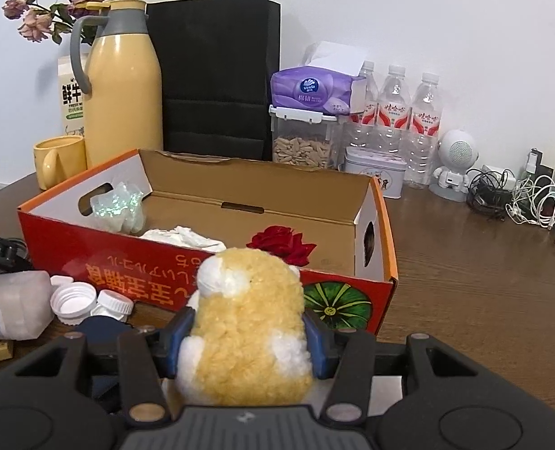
The photo places pixel 498,64 at a depth of 51cm.
Pixel 81,250 is at a depth of 24cm.
The vector from pixel 87,32 to pixel 242,231 has a length of 54cm.
